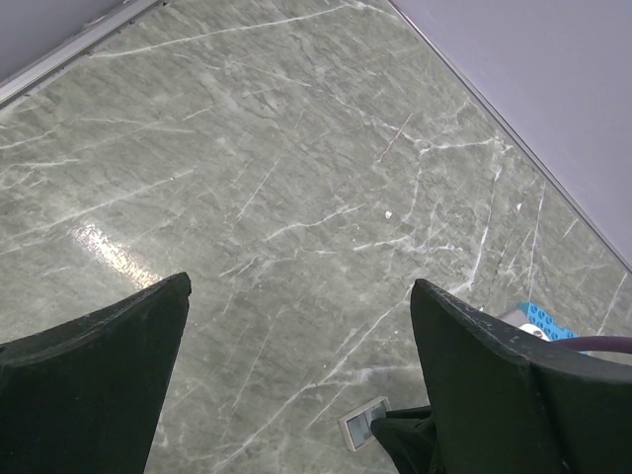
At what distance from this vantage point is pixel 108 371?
0.091 metres

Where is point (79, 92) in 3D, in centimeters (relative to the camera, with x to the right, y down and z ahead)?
(-20.4, -12.7, 33.1)

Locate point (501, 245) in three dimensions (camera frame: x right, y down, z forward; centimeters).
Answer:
(26.1, 0.8, 53.9)

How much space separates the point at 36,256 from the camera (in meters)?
0.291

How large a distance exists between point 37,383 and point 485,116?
0.646 metres

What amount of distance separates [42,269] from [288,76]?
310mm

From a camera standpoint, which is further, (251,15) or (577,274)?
(577,274)

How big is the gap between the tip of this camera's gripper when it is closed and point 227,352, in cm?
21.8

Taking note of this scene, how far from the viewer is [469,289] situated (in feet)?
1.610

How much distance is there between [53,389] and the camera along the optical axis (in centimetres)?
7.2

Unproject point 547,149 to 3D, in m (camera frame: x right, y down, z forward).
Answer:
(0.378, -0.146, 0.622)

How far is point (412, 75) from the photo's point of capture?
1.753 ft

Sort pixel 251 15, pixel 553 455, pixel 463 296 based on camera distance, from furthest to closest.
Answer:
pixel 463 296
pixel 251 15
pixel 553 455

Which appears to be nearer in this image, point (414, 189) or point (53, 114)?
point (53, 114)

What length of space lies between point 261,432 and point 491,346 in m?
0.304

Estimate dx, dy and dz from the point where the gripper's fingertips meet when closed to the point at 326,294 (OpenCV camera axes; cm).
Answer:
(1.8, 3.9, 24.7)

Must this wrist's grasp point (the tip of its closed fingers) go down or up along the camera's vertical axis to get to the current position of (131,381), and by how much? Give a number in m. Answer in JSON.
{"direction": "down", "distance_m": 0.021}

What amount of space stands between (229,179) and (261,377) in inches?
7.42

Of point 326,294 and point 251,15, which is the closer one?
point 326,294

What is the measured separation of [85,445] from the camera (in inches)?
3.26

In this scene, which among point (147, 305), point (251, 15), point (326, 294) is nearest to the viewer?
point (147, 305)

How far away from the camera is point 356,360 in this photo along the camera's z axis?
394mm

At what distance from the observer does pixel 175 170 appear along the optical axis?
0.354m

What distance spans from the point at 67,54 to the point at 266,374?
334mm

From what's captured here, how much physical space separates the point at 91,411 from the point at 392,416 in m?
0.315

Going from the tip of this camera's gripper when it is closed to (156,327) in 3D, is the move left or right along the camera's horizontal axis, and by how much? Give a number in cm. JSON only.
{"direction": "left", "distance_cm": 4.3}

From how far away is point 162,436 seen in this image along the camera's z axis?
30.1 centimetres
